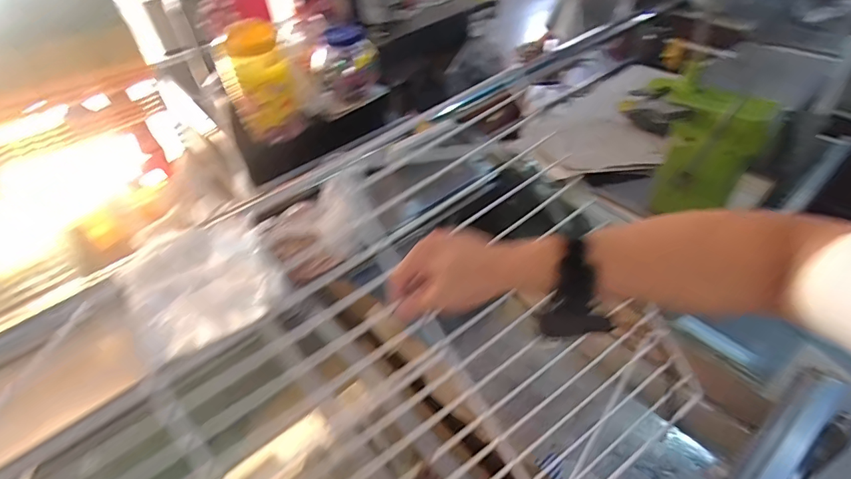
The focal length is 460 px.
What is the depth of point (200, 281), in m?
0.841
